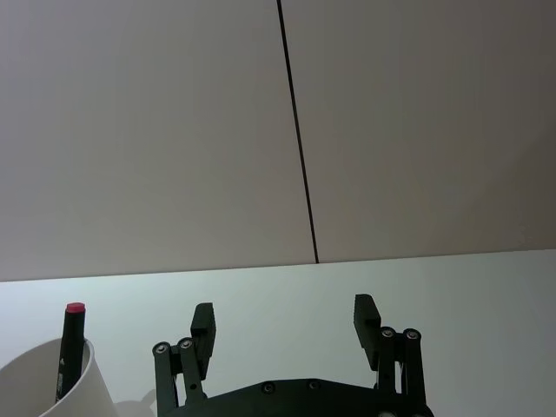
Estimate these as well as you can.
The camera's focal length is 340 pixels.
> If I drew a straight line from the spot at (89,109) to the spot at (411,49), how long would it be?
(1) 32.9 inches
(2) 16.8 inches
2
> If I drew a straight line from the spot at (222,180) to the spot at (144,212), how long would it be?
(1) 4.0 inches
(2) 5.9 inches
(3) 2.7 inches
2
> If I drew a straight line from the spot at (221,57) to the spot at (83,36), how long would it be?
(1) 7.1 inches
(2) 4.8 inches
1
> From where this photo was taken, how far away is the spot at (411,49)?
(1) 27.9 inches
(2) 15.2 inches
2
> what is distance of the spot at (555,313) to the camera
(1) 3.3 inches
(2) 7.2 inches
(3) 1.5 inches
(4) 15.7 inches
4
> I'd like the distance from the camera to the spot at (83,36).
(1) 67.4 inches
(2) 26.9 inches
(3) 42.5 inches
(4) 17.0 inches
4
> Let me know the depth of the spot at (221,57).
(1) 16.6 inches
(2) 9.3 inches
1
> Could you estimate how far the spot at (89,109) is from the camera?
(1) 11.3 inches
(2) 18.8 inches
2
